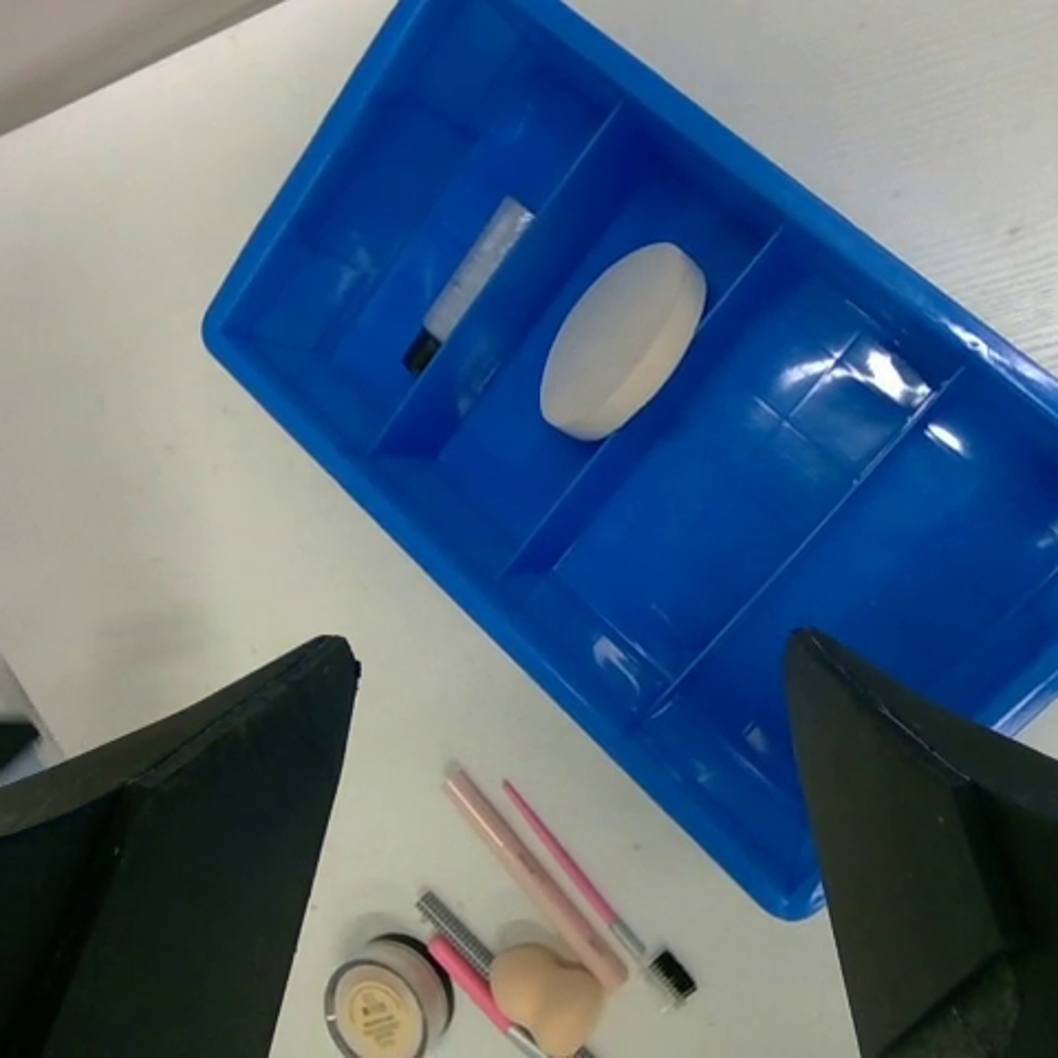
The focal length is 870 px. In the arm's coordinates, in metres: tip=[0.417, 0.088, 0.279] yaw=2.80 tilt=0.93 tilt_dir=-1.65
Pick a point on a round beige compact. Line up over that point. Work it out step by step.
Round beige compact: pixel (389, 1001)
Where the gripper would land: (777, 580)
Gap right in the image ≈ -0.196 m
Gap up in the image ≈ -0.211 m
Image right, in the arm's axes = (cos(yaw), sin(yaw)) = (cos(2.80), sin(2.80)) = (-0.942, 0.335)
Image up, in the arm's axes = (-sin(yaw), cos(yaw)) = (-0.335, -0.942)
Move = gap right × image right + gap up × image up = -0.196 × (-0.942, 0.335) + (-0.211) × (-0.335, -0.942) = (0.255, 0.133) m
Goal = tip + move = (0.417, 0.088) + (0.255, 0.133) = (0.672, 0.221) m
Distance to move = √(0.255² + 0.133²) = 0.288 m
Lined up to begin with (within 0.02 m)? 0.288 ≥ 0.02, so no
